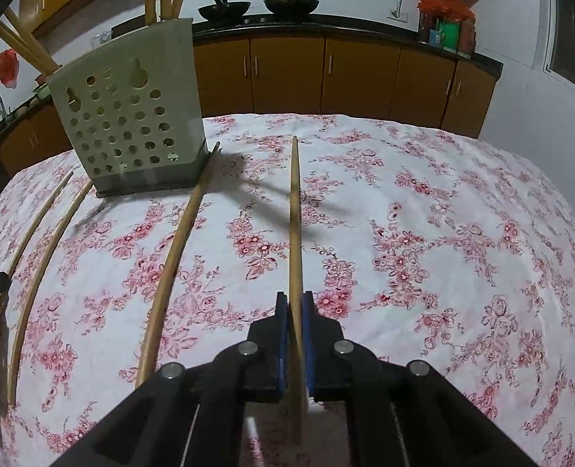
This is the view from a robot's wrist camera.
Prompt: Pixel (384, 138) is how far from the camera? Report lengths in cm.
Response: ~27.6 centimetres

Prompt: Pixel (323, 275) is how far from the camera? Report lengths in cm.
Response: ~14.3 centimetres

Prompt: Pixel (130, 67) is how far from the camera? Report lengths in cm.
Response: ~11.7 centimetres

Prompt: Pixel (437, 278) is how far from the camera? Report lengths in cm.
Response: ~13.9 centimetres

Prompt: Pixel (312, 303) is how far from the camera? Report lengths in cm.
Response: ~10.7 centimetres

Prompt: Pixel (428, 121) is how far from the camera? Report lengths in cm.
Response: ~124.9 centimetres

